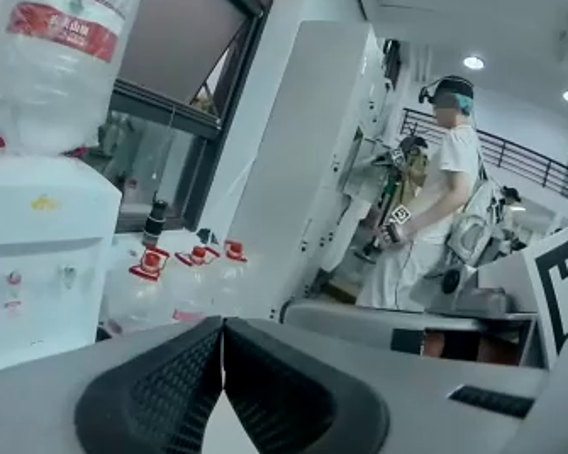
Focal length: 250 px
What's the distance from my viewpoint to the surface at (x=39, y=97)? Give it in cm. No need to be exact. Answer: 26
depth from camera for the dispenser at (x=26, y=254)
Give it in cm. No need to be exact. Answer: 31
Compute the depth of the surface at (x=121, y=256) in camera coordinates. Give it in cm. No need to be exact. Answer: 100
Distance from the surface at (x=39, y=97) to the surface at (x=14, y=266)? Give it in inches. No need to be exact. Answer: 12
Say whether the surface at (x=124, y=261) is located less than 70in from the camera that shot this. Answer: Yes
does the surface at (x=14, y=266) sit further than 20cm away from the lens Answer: Yes
